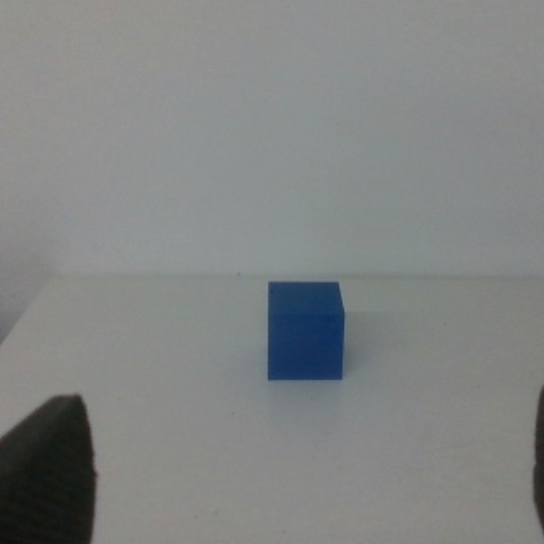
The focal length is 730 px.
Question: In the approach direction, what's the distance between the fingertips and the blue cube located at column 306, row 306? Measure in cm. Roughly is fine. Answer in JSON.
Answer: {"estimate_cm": 34}

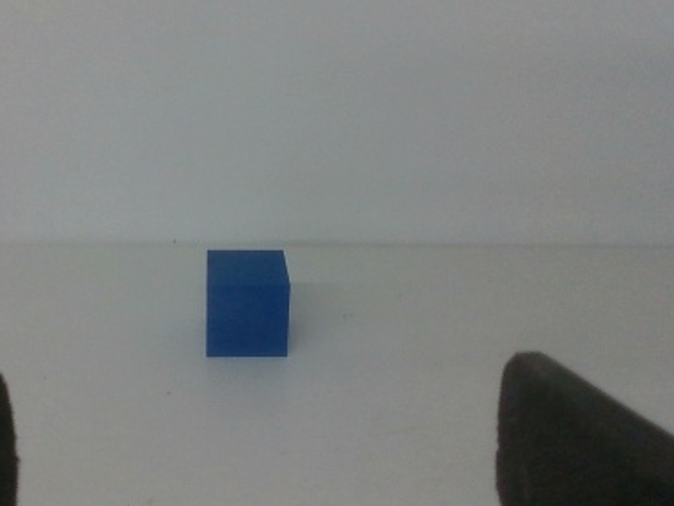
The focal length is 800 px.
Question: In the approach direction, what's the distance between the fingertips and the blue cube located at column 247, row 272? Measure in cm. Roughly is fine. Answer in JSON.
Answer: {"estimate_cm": 34}

